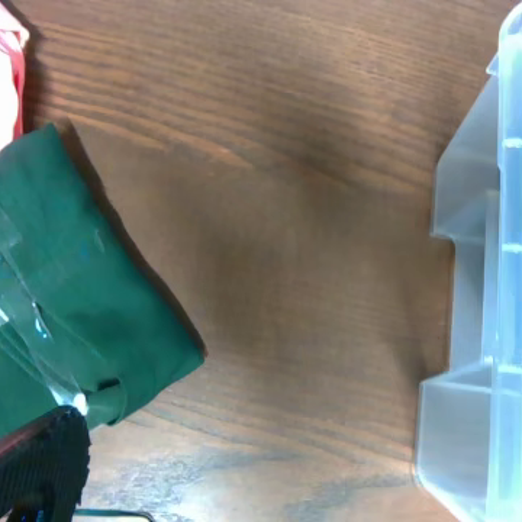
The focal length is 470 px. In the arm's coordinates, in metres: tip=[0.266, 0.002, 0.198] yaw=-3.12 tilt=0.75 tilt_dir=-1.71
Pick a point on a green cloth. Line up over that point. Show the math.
Green cloth: pixel (10, 244)
Spot straight below the gripper: (249, 407)
Error right in the image ≈ -0.134 m
Error up in the image ≈ 0.084 m
Image right, in the arm's axes = (cos(yaw), sin(yaw)) = (cos(-3.12), sin(-3.12)) = (-1.000, -0.022)
Image up, in the arm's axes = (-sin(yaw), cos(yaw)) = (0.022, -1.000)
Move = error right × image right + error up × image up = -0.134 × (-1.000, -0.022) + 0.084 × (0.022, -1.000) = (0.136, -0.081) m
Target = tip + move = (0.266, 0.002) + (0.136, -0.081) = (0.402, -0.079) m
Length of the move = √(0.136² + (-0.081)²) = 0.158 m
Lined up before the move (within 0.02 m)? 0.158 ≥ 0.02, so no
